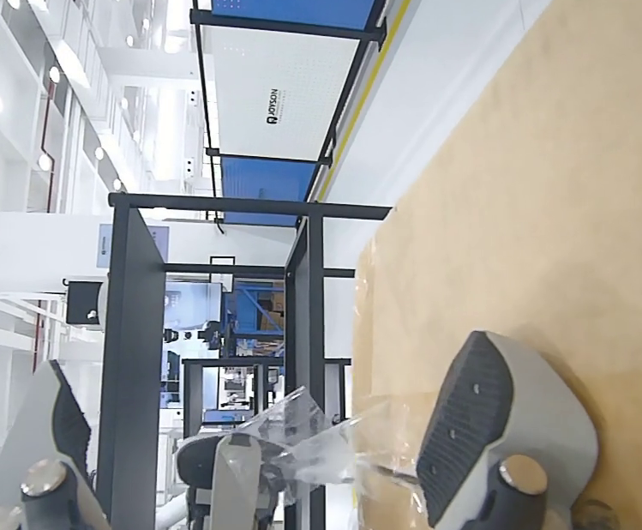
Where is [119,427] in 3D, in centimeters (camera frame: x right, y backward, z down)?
(-32.0, -61.2, 26.2)

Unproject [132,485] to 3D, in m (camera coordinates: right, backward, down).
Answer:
(-0.332, -0.666, 0.392)

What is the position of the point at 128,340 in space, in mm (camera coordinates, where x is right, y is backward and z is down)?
(-329, -676, 135)

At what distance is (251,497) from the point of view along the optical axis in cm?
22.9

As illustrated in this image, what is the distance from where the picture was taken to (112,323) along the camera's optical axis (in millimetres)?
642

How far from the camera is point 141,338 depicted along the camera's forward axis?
74.9cm

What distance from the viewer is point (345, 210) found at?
0.754 meters

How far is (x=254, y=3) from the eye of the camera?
7.421 ft

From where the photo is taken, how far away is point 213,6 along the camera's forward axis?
7.329 ft

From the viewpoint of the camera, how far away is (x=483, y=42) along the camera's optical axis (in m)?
1.618

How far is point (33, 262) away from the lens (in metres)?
3.375

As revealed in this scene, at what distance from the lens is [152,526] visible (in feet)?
2.542
